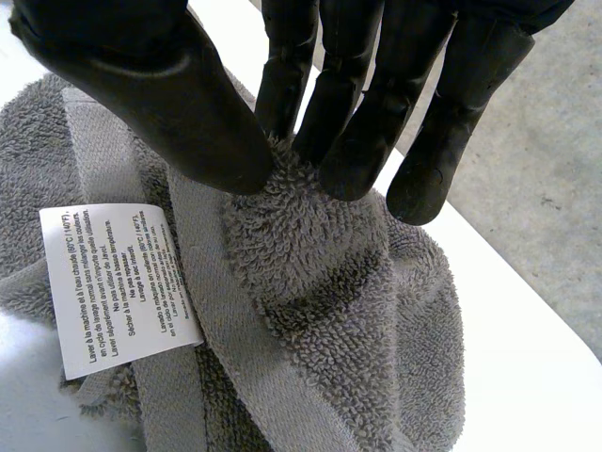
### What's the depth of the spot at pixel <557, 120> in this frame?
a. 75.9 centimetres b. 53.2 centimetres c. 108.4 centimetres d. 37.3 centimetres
b

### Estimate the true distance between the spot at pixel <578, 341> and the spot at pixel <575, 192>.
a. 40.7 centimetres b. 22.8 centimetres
b

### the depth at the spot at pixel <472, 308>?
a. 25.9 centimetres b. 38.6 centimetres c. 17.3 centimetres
b

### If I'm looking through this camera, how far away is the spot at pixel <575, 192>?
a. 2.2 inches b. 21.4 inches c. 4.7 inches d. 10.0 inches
b

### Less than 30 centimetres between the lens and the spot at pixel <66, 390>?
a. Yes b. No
a

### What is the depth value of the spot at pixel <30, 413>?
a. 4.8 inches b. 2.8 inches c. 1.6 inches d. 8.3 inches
a

